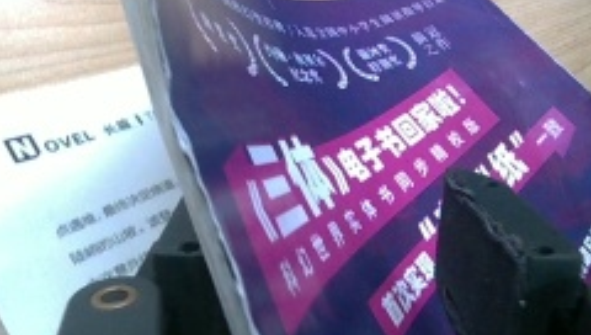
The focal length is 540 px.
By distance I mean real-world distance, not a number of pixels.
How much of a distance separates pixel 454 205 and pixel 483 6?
130 mm

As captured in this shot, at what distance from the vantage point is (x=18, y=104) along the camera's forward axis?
0.451 ft

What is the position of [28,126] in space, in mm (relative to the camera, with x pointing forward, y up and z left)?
(135, 10, 66)

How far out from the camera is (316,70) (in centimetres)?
15.7

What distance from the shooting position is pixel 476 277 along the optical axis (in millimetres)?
83

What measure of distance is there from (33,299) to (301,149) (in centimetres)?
6.9

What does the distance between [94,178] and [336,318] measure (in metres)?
0.07

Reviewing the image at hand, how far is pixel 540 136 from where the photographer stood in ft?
0.54

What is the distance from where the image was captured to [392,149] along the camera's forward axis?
148 millimetres

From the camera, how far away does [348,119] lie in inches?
5.90

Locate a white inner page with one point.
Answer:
(52, 203)

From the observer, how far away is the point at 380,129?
151mm

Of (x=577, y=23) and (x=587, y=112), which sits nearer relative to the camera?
(x=587, y=112)

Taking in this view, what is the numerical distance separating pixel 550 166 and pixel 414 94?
0.05 metres

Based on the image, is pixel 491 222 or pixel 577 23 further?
pixel 577 23

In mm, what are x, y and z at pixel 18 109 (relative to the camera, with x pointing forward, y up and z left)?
(137, 14, 69)

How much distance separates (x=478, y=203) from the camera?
0.09 m

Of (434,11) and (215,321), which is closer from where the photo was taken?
(215,321)
